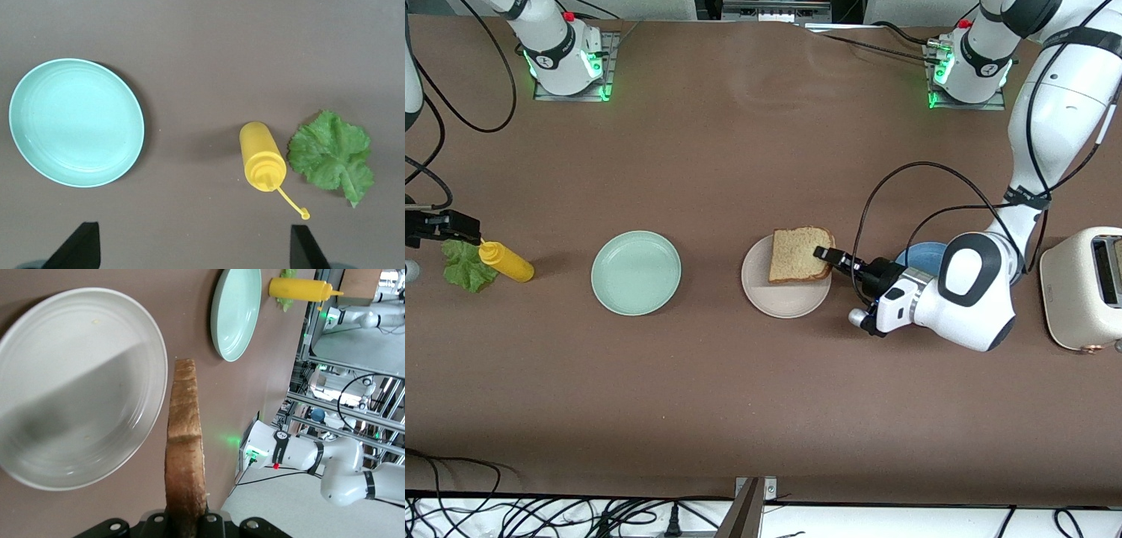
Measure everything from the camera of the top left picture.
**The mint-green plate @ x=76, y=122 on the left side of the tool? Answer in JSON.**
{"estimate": true}

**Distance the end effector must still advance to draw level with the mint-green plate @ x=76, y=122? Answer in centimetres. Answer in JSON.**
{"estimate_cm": 33.4}

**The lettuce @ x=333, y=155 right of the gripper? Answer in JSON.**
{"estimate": true}

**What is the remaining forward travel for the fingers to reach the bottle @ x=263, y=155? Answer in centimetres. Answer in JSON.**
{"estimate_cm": 20.4}

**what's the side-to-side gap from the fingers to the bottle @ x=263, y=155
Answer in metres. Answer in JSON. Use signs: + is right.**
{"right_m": 0.062}

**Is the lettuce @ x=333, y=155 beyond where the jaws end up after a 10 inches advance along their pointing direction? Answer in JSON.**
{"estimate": true}

